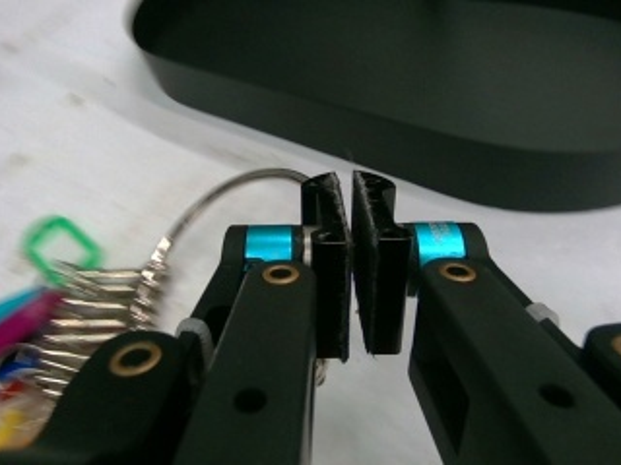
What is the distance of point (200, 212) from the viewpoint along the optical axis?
7.00 inches

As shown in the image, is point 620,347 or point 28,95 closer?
point 620,347

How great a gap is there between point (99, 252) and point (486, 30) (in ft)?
0.695

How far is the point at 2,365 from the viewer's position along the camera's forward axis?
137 millimetres

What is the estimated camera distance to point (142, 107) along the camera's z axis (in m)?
0.232

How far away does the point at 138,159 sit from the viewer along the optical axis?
0.676 ft

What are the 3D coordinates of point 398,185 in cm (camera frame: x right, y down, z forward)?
(3.5, -1.9, 16.6)

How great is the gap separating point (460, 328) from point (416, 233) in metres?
0.029

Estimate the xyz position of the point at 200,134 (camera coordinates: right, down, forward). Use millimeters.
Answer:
(-54, -48, 208)

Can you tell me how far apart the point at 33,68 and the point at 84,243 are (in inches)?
7.22

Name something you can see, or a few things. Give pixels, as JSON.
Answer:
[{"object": "thin silver wire key ring", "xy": [218, 198]}]

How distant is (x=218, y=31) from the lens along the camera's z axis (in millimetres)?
262

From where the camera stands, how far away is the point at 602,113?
0.166 meters

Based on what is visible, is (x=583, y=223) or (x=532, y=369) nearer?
(x=532, y=369)

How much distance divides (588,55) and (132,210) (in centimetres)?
21.4

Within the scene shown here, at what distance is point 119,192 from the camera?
0.195m

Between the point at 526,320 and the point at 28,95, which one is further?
the point at 28,95

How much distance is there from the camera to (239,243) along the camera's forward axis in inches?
3.62
